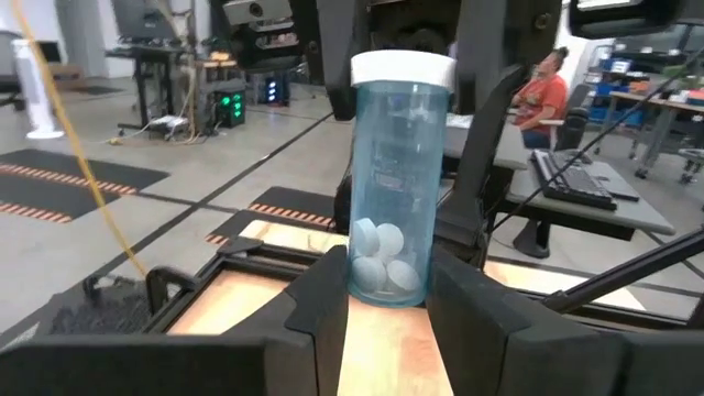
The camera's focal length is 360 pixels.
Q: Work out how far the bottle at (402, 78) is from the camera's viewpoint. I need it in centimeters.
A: 8 centimeters.
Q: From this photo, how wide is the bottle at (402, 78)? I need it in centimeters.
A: 2 centimeters.
